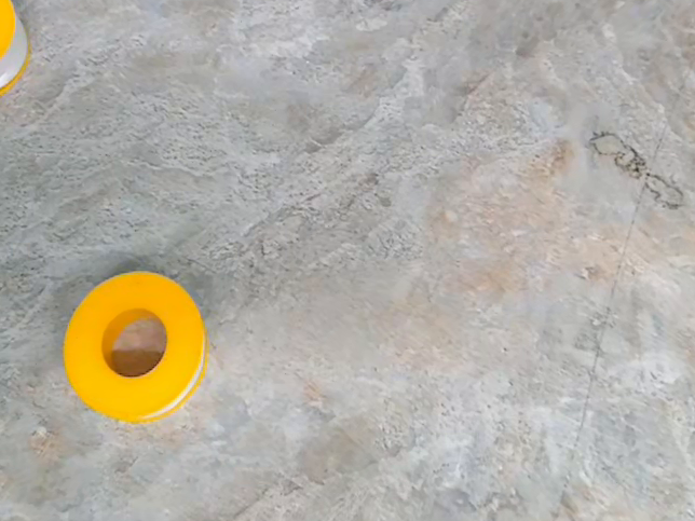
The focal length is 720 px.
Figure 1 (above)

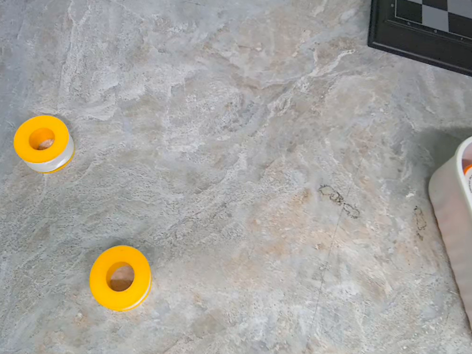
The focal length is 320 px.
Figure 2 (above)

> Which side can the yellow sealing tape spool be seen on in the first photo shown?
left
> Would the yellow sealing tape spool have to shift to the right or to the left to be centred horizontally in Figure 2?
right
